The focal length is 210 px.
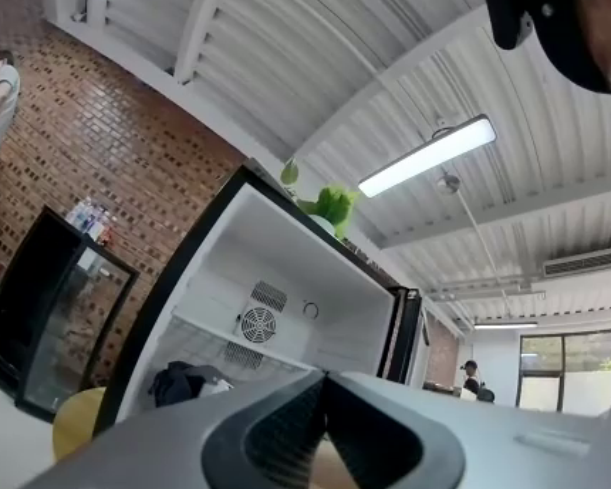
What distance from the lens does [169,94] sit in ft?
5.856

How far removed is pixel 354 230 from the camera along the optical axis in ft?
8.959

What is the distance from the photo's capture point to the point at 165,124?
1728 mm

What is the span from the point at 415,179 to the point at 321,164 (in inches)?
40.56

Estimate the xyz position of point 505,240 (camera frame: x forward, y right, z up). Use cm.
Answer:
(203.0, 244.2, 10.3)

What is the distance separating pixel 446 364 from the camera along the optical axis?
3337 mm

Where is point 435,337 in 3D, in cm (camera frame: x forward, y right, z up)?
(332.4, 239.9, -169.9)

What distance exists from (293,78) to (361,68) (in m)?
0.599

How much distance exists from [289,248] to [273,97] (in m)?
2.068

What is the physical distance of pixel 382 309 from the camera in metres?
0.437

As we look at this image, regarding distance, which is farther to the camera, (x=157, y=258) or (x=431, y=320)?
(x=431, y=320)

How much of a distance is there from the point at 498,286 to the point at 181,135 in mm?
4454

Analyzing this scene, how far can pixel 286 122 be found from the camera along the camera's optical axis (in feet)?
6.816

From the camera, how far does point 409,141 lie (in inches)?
68.86

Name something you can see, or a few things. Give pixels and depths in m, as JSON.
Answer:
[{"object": "fridge", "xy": [290, 292], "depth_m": 0.539}]

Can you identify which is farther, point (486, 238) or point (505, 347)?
point (505, 347)

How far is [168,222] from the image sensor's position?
1589 mm

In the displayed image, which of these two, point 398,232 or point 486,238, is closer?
point 486,238
